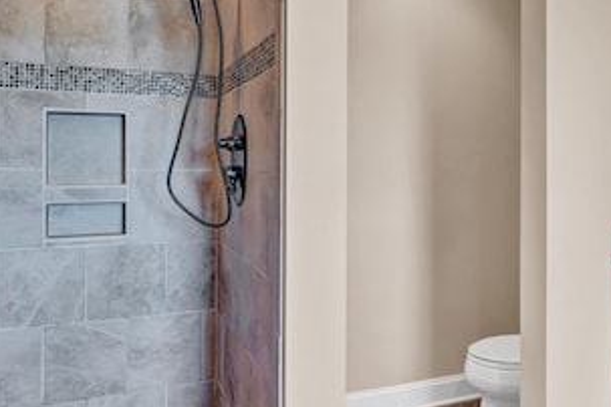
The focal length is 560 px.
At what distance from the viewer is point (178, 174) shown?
243 cm

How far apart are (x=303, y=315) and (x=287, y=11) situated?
822mm

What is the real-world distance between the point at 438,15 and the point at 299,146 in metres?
1.68

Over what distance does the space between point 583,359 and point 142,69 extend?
6.57ft

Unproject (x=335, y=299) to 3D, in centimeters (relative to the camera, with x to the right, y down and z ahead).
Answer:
(9, 26, 159)

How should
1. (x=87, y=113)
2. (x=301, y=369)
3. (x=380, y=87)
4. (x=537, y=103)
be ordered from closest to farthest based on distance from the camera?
(x=301, y=369)
(x=537, y=103)
(x=87, y=113)
(x=380, y=87)

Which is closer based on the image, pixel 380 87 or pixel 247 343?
pixel 247 343

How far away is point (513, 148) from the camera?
301 cm

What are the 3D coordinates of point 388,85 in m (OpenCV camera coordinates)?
(0.42, -0.59, 2.75)

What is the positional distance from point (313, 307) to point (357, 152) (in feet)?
4.24

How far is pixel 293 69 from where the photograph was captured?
150 centimetres

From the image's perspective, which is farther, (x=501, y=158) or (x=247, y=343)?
(x=501, y=158)

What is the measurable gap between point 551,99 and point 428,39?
3.67 ft

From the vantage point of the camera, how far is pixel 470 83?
2.91 meters

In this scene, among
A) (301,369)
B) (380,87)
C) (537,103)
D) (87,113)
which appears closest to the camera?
(301,369)

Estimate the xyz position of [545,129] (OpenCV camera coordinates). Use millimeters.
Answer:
(807, -248, 1824)

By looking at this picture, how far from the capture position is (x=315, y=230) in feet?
5.10

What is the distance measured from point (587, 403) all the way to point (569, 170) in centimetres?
82

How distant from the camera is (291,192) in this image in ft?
5.02

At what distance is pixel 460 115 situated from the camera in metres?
2.90

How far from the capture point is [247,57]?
194cm

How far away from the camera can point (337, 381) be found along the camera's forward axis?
1.60m

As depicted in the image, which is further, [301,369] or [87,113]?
[87,113]
